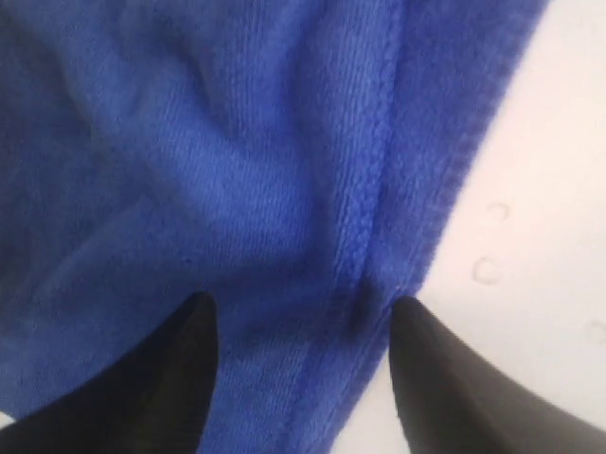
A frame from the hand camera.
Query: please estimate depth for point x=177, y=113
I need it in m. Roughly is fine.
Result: About 0.13 m.
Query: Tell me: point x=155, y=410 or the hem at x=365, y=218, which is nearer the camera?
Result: Point x=155, y=410.
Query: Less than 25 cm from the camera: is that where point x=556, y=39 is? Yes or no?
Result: yes
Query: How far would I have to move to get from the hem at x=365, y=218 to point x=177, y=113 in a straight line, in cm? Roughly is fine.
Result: Around 6 cm.
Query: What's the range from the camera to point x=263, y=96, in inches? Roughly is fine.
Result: Its depth is about 5 in.
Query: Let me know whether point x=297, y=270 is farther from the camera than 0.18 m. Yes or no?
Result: no
